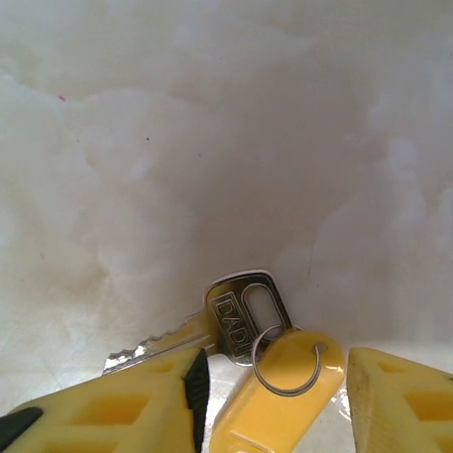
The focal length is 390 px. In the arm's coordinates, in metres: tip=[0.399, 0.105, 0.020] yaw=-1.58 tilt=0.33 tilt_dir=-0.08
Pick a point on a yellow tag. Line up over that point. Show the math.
Yellow tag: pixel (275, 398)
Going straight down, the gripper lands at: (276, 348)
Error right in the image ≈ 0.000 m
Error up in the image ≈ -0.014 m
Image right, in the arm's axes = (cos(yaw), sin(yaw)) = (cos(-1.58), sin(-1.58)) = (-0.009, -1.000)
Image up, in the arm's axes = (-sin(yaw), cos(yaw)) = (1.000, -0.009)
Move = error right × image right + error up × image up = 0.000 × (-0.009, -1.000) + (-0.014) × (1.000, -0.009) = (-0.014, 0.000) m
New position = tip + move = (0.399, 0.105) + (-0.014, 0.000) = (0.385, 0.105) m
Length of the move = √((-0.014)² + 0.000²) = 0.014 m
Lined up already (within 0.02 m)? 0.014 < 0.02, so yes
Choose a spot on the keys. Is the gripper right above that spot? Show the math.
Keys: pixel (243, 309)
Going straight down, the gripper lands at: (276, 348)
Error right in the image ≈ -0.008 m
Error up in the image ≈ 0.010 m
Image right, in the arm's axes = (cos(yaw), sin(yaw)) = (cos(-1.58), sin(-1.58)) = (-0.009, -1.000)
Image up, in the arm's axes = (-sin(yaw), cos(yaw)) = (1.000, -0.009)
Move = error right × image right + error up × image up = -0.008 × (-0.009, -1.000) + 0.010 × (1.000, -0.009) = (0.010, 0.008) m
New position = tip + move = (0.399, 0.105) + (0.010, 0.008) = (0.409, 0.113) m
Length of the move = √(0.010² + 0.008²) = 0.013 m
Lined up (within 0.02 m)? 0.013 < 0.02, so yes
